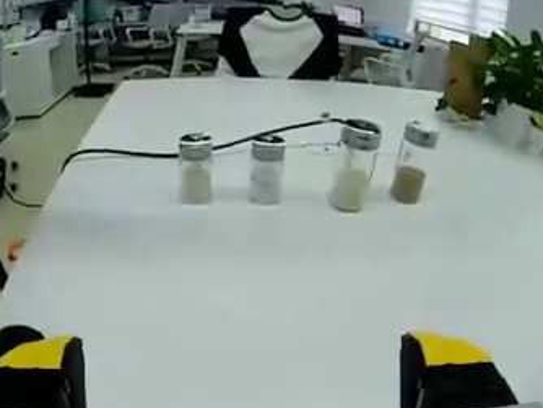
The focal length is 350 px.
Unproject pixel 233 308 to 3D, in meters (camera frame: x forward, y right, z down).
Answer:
(0.330, -0.037, 0.104)

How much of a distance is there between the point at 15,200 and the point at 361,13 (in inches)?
139.00

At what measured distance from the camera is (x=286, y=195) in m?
0.52

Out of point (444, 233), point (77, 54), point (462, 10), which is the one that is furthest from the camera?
point (77, 54)

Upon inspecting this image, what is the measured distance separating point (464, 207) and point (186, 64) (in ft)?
12.04

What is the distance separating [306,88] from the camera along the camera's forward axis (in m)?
1.09

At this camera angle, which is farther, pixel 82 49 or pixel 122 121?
pixel 82 49

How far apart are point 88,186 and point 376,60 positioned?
8.198 ft

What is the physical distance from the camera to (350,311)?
0.34m

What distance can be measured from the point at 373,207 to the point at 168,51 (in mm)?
4177

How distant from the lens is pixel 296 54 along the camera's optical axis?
1.23 metres

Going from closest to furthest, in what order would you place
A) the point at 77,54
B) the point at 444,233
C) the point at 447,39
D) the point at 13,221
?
the point at 444,233 < the point at 13,221 < the point at 447,39 < the point at 77,54

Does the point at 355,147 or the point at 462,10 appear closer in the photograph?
the point at 355,147

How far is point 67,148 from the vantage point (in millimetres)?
2232

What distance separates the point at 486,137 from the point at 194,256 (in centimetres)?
96.5

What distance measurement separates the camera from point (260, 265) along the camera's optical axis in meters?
0.39

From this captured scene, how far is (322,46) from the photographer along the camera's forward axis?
1211 mm

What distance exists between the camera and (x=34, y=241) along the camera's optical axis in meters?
0.36

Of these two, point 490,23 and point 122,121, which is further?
point 490,23

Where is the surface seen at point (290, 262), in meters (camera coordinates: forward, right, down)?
(0.396, 0.022, 0.068)

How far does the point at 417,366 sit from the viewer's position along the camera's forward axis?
9.2cm

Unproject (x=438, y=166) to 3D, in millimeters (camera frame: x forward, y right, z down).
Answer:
(672, 360, -77)

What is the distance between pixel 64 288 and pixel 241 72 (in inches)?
44.30
